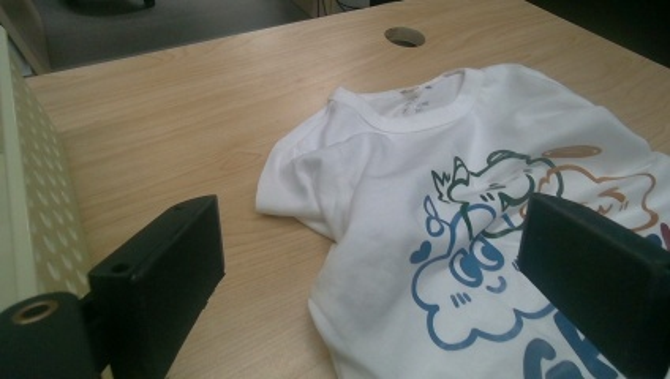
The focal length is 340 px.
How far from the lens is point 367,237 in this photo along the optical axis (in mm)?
178

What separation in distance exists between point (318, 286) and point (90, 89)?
28.6 centimetres

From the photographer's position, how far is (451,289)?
0.677ft

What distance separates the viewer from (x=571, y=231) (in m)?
0.075

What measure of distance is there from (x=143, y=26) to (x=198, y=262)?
5.866 ft

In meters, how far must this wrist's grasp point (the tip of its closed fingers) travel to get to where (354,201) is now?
0.079

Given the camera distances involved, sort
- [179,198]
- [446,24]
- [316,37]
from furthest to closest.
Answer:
[446,24]
[316,37]
[179,198]

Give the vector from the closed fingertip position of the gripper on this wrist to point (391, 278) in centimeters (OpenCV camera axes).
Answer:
(1.9, 3.9, 6.5)

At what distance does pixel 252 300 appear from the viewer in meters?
0.195

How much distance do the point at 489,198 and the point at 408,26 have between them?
29.4 cm

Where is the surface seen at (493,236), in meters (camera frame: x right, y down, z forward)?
(0.108, 0.032, 0.233)

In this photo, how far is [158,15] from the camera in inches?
61.48

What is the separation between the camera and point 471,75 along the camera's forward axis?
320 mm

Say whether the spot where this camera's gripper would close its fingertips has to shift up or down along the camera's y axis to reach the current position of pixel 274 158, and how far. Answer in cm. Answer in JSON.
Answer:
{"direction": "up", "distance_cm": 3.1}

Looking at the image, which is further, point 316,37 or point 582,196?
point 316,37

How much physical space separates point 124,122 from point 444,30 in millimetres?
374

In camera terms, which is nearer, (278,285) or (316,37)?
(278,285)

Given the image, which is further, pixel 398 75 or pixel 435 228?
pixel 398 75

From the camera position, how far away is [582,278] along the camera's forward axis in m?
0.073

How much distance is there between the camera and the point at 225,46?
0.366 m

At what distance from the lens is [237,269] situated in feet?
0.676

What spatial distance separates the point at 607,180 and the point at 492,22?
28.1 centimetres

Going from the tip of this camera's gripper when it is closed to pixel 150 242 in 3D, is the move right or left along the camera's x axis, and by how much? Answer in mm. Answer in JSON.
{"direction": "left", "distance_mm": 47}

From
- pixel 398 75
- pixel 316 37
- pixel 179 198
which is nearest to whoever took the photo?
pixel 179 198

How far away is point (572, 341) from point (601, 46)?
0.416 meters

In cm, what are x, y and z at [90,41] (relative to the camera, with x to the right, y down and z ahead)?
(-99.7, -60.4, 138.6)

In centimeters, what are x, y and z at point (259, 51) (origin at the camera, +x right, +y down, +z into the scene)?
(-8.1, -14.8, 36.5)
